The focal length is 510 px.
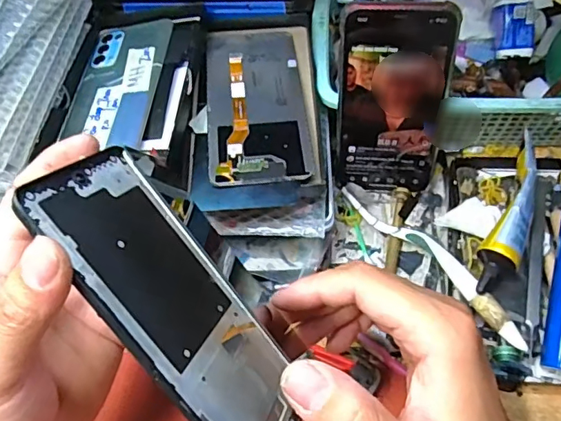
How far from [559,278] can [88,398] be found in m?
0.29

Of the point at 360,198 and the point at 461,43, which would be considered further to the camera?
the point at 461,43

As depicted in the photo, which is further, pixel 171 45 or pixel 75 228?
pixel 171 45

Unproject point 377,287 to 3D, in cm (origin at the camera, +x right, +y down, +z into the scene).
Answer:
(4.3, 3.4, 22.4)

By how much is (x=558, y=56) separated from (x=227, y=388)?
1.215 feet

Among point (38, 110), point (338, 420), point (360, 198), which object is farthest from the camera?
point (360, 198)

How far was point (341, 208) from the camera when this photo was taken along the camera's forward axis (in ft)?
1.35

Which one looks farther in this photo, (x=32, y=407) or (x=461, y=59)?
(x=461, y=59)

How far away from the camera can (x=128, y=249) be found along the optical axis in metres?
0.23

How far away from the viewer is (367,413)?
18.2 cm

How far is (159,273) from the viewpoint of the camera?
234 millimetres

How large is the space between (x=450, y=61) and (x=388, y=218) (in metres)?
0.13

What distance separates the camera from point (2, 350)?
0.19 m

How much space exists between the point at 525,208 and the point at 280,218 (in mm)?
168

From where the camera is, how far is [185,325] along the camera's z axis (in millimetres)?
230

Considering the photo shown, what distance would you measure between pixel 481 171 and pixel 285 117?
172 millimetres

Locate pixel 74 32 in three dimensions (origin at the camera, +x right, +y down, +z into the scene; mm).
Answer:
(-156, -135, 388)

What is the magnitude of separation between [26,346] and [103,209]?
63 millimetres

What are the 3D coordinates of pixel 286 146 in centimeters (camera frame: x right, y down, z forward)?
(0.4, -4.5, 35.8)

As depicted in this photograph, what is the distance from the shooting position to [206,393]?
0.22m

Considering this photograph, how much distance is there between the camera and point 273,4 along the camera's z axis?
16.45 inches

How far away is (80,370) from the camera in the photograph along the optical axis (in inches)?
10.08

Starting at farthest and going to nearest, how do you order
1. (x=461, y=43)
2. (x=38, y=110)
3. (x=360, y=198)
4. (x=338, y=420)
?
(x=461, y=43), (x=360, y=198), (x=38, y=110), (x=338, y=420)
